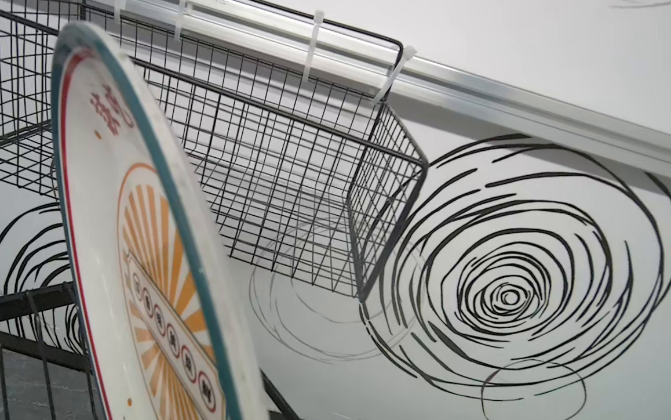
Q1. Estimate the distance from the camera to point column 450, row 31. (Unit: mm)
A1. 358 millimetres

Q2. What's the extra depth of point column 530, row 195 beyond point column 46, row 8, in mm?
A2. 97 millimetres

Q3. ok so point column 298, row 285 and point column 274, row 59, which one is further away from the camera in this shot
A3. Point column 298, row 285

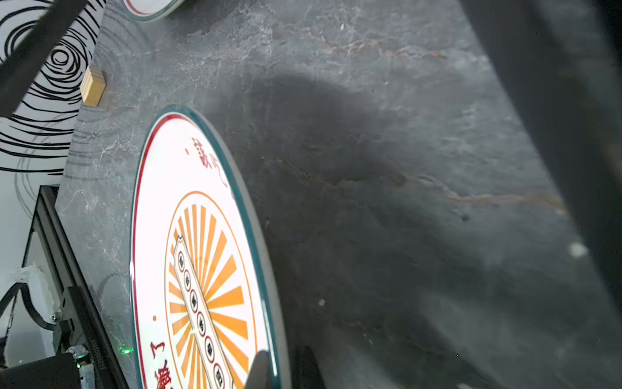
Q4. Estimate the distance from the camera to point column 194, row 307. (Unit: mm)
A4. 163 millimetres

Q5. ok so point column 540, row 56 and point column 9, row 386, which one is further away from the camera in this shot
A5. Point column 9, row 386

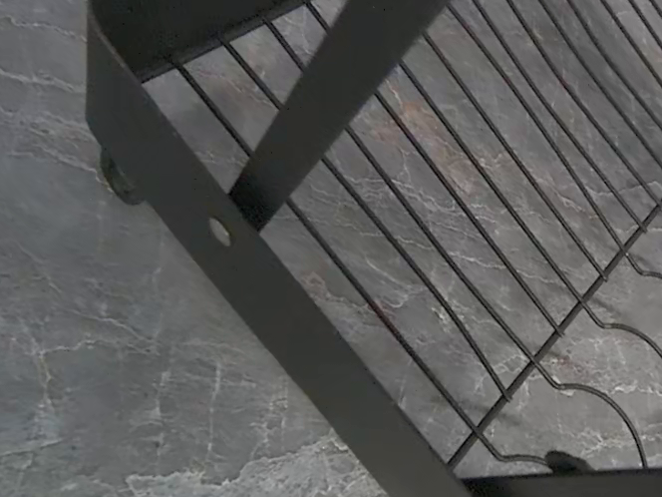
Q6. Estimate the distance from the camera to point column 449, row 214. (Unit: mm)
A6. 275 millimetres

Q7. ok so point column 587, row 380 and point column 330, row 487, which one is further away from the camera in this shot
A7. Point column 587, row 380

